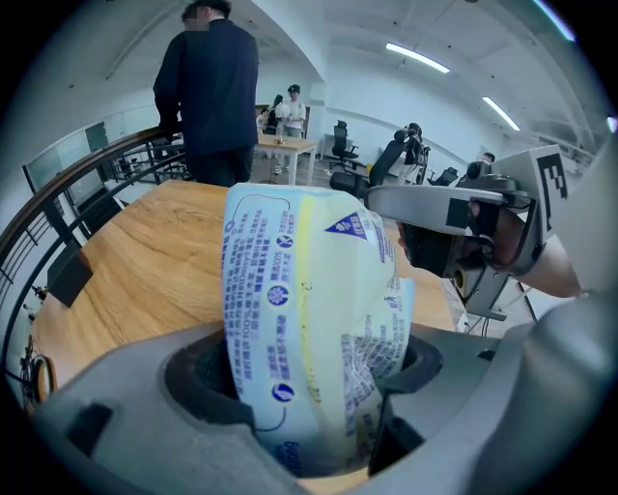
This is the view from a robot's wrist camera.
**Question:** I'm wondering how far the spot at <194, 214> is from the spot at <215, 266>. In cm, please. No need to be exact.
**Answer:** 20 cm.

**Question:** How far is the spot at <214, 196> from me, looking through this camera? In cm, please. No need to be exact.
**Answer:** 38 cm.

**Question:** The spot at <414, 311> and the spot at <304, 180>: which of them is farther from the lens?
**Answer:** The spot at <304, 180>.

